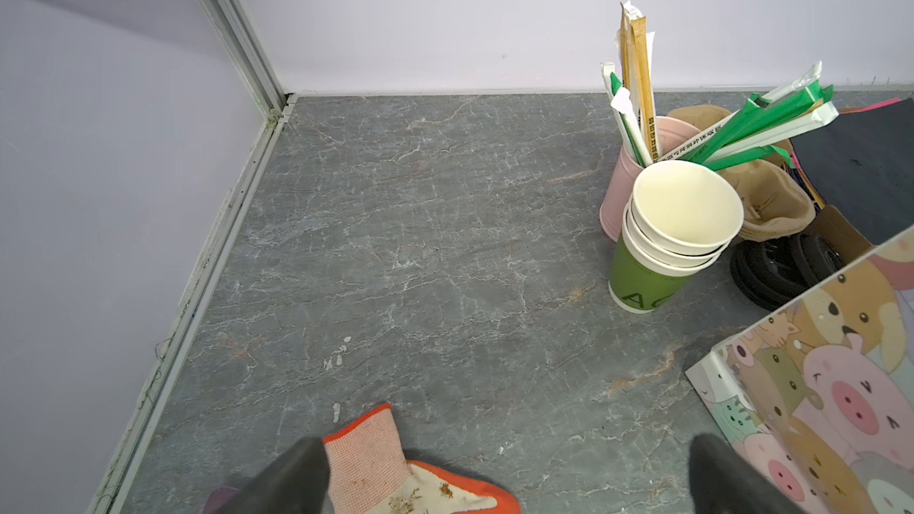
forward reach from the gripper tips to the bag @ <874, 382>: 3.1 in.
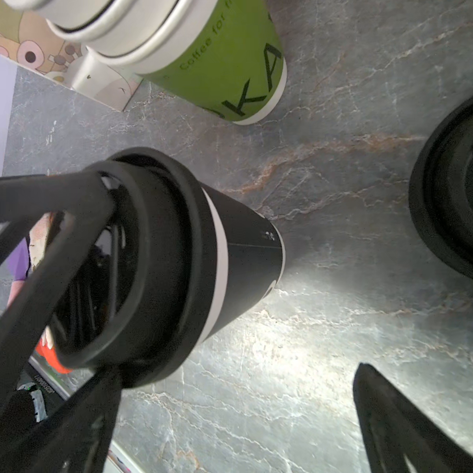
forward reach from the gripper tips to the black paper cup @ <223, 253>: 0.7 in.
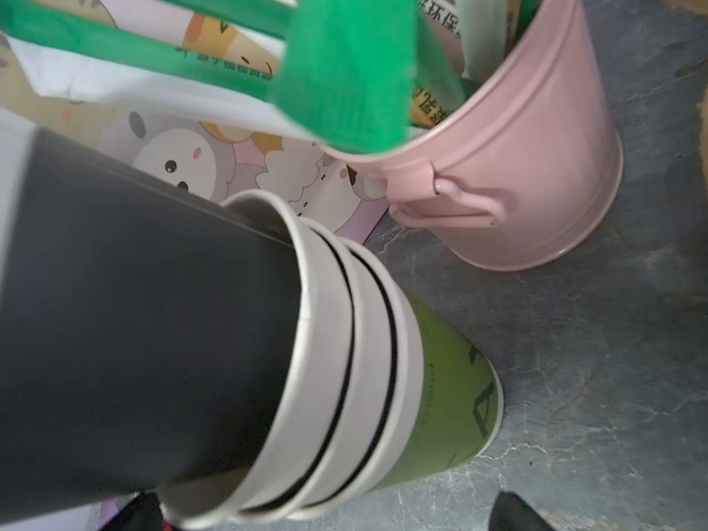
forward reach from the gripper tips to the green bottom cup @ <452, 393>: 1.6 in.
